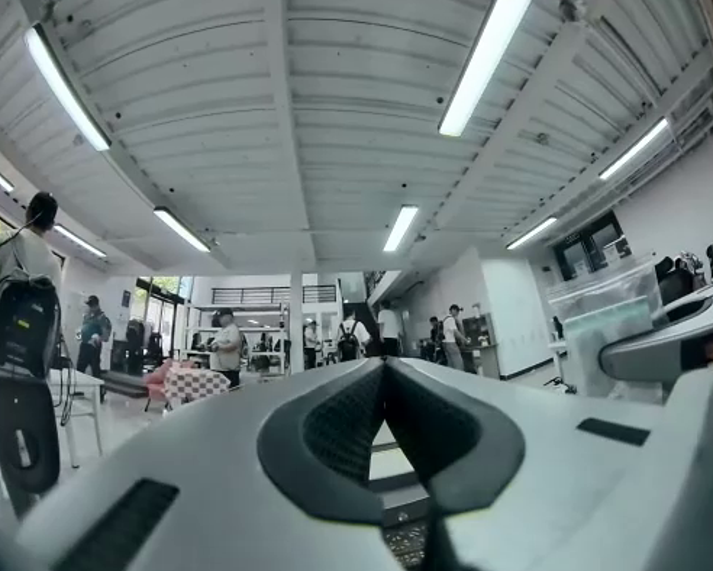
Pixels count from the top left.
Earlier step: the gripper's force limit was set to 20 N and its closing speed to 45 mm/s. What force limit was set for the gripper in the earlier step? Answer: The gripper's force limit was set to 20 N.
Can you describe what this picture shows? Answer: It shows a wide-angle view past a gripper into a large indoor workspace where several people are standing around.
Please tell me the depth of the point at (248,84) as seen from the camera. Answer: The point at (248,84) appears at a camera distance of 1.19 meters.
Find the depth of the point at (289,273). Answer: The estimated depth of the point at (289,273) from the camera is 4.56 meters.
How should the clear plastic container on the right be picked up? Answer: Gently, without squeezing its sides.
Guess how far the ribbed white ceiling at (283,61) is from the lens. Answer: The camera is separated from the ribbed white ceiling at (283,61) by 0.93 meters.
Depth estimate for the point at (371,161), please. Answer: The point at (371,161) sits 2.10 meters from the camera.
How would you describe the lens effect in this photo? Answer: The view is strongly curved, as if taken through a wide fisheye lens.
